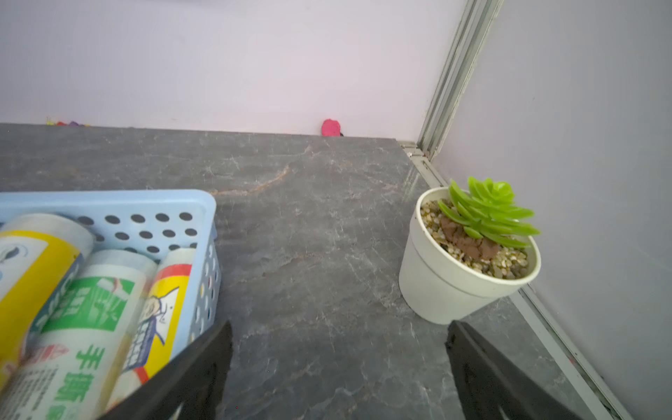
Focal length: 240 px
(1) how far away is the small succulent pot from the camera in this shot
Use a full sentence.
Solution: The range from the camera to the small succulent pot is 171 mm.
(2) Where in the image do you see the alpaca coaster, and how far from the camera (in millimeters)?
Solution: I don't see any alpaca coaster in this image.
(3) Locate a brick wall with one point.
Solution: I can't answer that: there isn't a brick wall in the photo.
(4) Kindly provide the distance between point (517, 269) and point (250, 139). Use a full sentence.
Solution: The segment joining point (517, 269) and point (250, 139) has a length of 390 mm.
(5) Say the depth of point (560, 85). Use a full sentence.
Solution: The estimated depth of point (560, 85) from the camera is 287 mm.
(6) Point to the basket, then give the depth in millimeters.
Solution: (109, 200), 157 mm
